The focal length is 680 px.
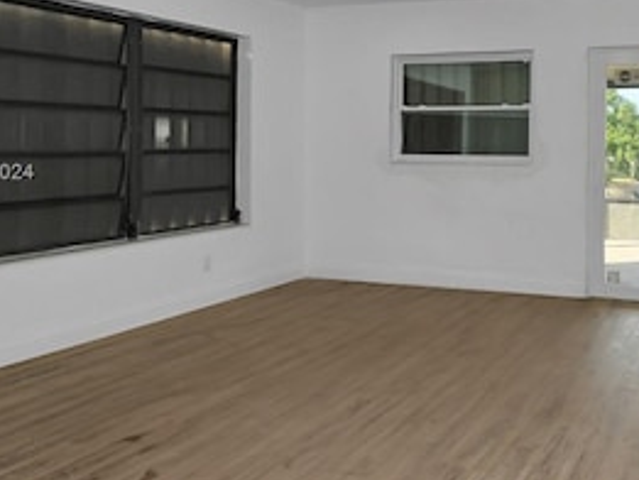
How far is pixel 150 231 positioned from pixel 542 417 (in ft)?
12.2

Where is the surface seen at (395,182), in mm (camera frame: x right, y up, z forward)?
(790, 583, 6831)

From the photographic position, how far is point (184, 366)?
15.4 feet

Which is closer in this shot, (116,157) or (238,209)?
(116,157)

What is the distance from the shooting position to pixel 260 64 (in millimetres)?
6630

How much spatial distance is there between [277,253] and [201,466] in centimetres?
394

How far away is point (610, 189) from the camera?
5.66m

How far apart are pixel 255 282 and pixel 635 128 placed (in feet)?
12.5

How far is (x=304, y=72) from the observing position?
7.18 m

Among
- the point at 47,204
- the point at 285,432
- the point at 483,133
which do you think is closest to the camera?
the point at 285,432

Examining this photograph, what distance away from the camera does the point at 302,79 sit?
717 cm

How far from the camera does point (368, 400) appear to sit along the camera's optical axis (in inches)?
150

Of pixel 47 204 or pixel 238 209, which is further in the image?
pixel 238 209

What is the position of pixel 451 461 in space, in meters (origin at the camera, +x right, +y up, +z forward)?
(0.59, -0.96, 3.00)

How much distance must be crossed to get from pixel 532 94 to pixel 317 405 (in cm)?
361

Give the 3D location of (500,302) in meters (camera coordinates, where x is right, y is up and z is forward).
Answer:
(1.61, -0.56, 5.87)

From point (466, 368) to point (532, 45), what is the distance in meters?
3.24

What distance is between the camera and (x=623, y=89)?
5526mm

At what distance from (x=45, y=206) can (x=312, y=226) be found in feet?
8.93

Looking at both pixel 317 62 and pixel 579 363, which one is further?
pixel 317 62

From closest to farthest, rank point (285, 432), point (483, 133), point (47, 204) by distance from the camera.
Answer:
point (285, 432), point (47, 204), point (483, 133)

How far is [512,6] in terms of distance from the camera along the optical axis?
233 inches

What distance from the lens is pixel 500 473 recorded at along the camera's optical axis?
9.32ft
